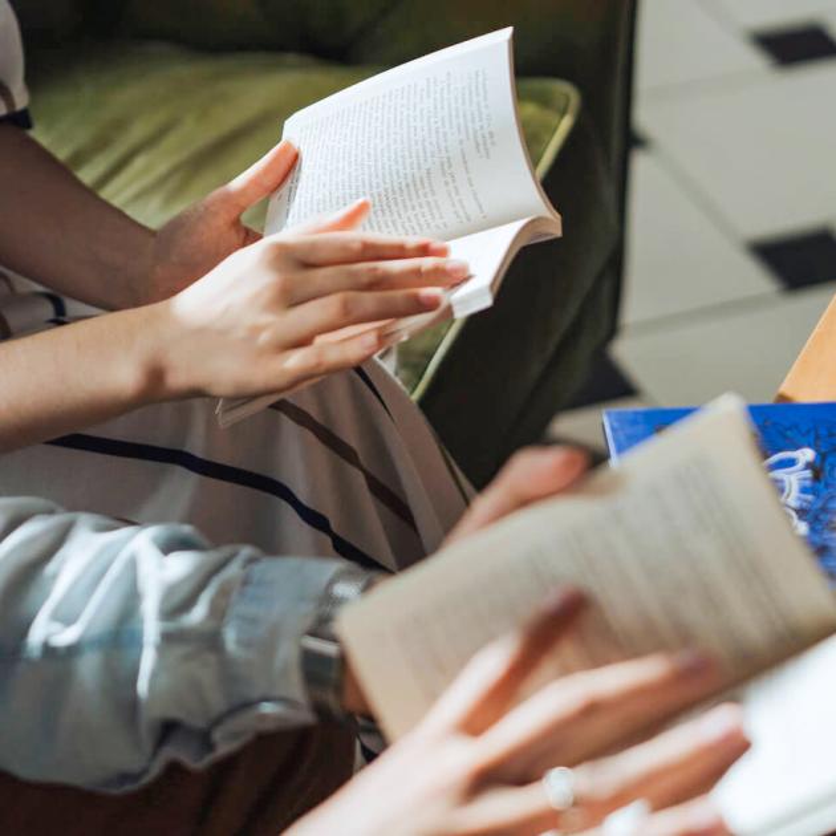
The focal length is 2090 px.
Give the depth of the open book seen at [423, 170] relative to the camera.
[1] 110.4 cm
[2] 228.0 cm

1

